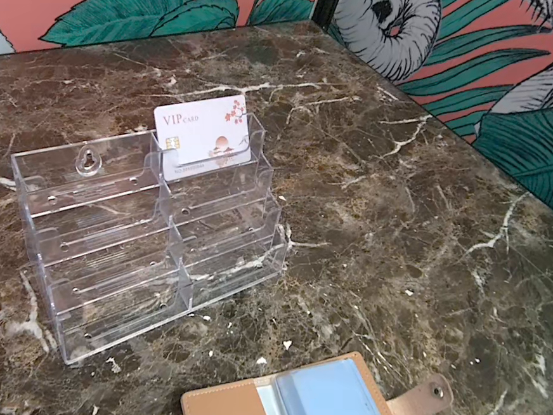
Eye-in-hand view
### Taking depth into account, what's the distance between the point at (x=340, y=91) and the point at (x=171, y=70) (mm)?
Approximately 261 mm

### The point at (x=530, y=285) is how far from the camera (mm)?
Approximately 507 mm

### Need the closer of the point at (x=36, y=326) and the point at (x=381, y=257) to the camera.
The point at (x=36, y=326)

